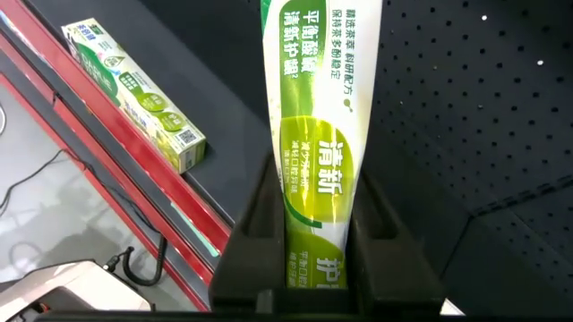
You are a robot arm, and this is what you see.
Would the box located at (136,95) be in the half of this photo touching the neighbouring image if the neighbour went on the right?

No

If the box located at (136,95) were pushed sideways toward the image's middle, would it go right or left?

Right

